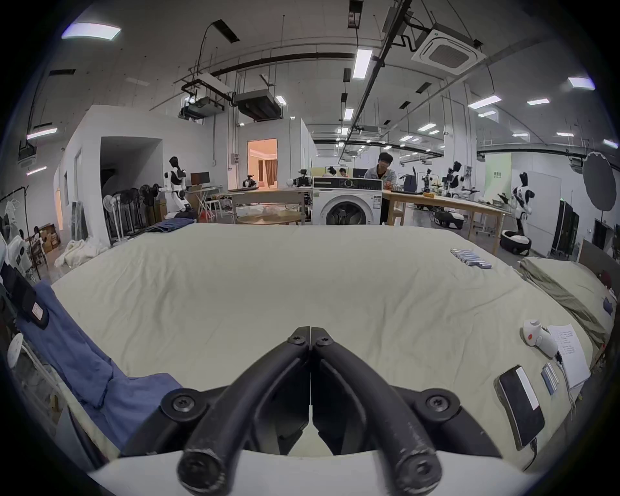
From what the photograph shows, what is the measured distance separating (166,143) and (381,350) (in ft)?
19.29

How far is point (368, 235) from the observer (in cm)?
83.7

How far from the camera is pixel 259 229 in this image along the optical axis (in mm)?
946

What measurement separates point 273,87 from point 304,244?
844.5 cm

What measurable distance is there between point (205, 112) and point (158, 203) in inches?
130.74

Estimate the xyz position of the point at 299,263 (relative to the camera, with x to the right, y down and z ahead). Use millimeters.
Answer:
(-33, 48, 572)

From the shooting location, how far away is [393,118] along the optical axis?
6.88 metres

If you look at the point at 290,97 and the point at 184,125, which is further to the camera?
the point at 290,97

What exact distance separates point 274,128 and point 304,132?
121.3 cm

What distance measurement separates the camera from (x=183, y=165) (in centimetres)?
417.7

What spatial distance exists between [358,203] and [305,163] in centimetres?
593.1

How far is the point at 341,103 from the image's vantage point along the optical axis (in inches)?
265.25

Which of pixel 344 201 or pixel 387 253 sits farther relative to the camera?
pixel 344 201

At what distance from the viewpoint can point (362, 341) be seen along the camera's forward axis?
0.29m

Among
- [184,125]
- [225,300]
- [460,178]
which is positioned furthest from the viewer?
[184,125]

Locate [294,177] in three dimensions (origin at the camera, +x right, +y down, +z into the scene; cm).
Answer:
(-54.2, -246.3, 606.1)

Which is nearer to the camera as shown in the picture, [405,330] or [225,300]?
[405,330]

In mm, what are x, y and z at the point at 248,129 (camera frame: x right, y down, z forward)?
(-2201, -4229, 5429)

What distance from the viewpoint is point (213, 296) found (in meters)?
0.39

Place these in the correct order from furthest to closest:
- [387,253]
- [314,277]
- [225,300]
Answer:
[387,253], [314,277], [225,300]

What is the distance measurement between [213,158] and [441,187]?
799.6cm

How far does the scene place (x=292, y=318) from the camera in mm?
346

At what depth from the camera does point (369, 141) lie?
22.933 ft
